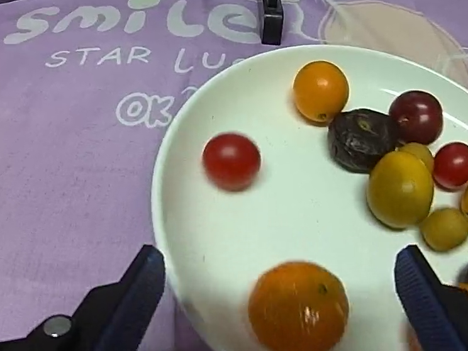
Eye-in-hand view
<question>How far is the small orange fruit seen at (x=321, y=85) from where the picture was taken in m? Just the number.</question>
<answer>0.244</answer>
<question>Ignore everything else; how wide is the red tomato seen at (x=231, y=159) in m? Just the number.</question>
<answer>0.030</answer>
<question>Width of the small orange fruit seen at (x=321, y=85) please. Use m. Just the number.</question>
<answer>0.037</answer>
